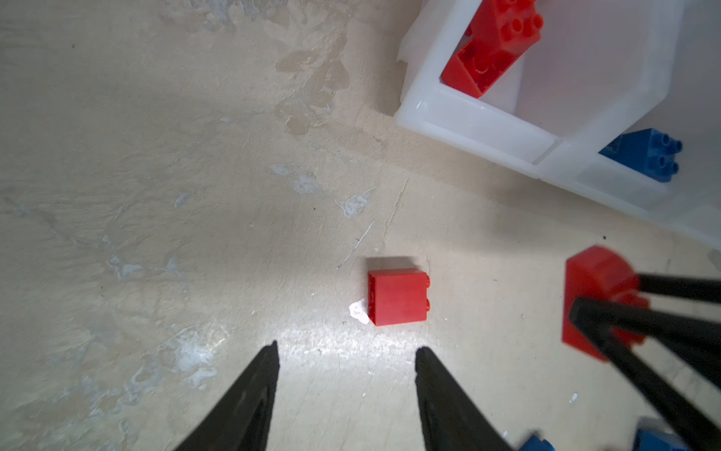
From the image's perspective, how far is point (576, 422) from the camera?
23.1 cm

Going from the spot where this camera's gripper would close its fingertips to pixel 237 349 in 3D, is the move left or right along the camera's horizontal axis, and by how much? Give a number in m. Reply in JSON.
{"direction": "left", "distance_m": 0.069}

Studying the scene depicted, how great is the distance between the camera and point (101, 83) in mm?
140

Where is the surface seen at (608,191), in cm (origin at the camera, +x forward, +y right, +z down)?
(18.8, 19.4, -1.9)

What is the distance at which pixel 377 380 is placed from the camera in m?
0.18

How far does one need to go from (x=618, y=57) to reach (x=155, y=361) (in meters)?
0.32

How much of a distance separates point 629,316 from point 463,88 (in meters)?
0.15

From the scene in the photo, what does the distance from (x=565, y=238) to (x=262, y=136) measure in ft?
0.88

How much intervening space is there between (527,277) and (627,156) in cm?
11.6

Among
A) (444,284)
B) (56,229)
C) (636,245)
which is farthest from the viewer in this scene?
(636,245)

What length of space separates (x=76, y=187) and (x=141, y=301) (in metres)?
0.07

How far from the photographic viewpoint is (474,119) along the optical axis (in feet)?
0.50

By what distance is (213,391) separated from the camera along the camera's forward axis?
15.6 cm

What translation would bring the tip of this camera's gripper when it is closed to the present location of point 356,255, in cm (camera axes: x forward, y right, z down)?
(8.4, 0.6, -2.7)

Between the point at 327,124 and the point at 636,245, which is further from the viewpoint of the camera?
the point at 636,245

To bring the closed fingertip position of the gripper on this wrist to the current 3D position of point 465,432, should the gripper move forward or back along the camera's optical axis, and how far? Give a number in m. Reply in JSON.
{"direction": "back", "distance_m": 0.036}

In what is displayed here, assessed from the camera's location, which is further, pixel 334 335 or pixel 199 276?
pixel 334 335

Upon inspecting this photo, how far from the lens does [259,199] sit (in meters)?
0.16

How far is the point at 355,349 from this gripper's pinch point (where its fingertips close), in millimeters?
92

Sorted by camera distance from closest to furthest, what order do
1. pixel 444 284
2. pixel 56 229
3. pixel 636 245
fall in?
pixel 56 229 < pixel 444 284 < pixel 636 245

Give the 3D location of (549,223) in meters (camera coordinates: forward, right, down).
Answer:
(0.222, 0.177, 0.004)

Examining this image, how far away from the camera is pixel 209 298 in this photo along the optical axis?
15.5cm

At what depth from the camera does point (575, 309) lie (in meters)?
0.13

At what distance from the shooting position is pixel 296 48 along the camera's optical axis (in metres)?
0.17

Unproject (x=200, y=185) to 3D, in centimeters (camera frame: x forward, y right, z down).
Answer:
(15.3, -9.0, -1.9)

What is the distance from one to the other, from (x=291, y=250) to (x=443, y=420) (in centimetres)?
12.1

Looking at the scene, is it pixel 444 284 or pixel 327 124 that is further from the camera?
pixel 444 284
